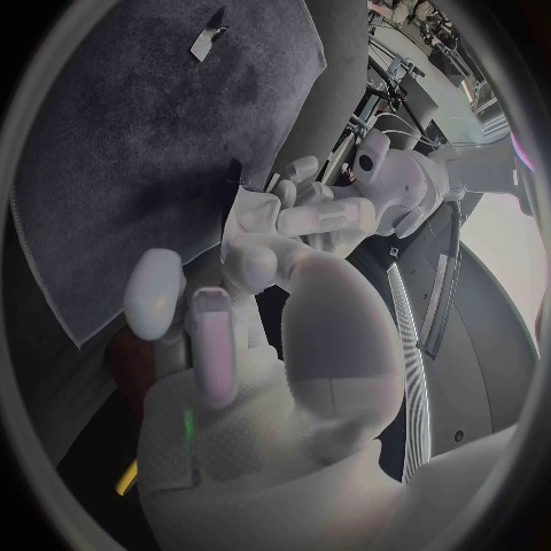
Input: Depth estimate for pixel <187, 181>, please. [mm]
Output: 130 mm
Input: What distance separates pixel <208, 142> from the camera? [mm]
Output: 120 mm
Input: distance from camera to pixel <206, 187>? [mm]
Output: 156 mm
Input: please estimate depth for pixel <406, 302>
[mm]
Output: 1529 mm
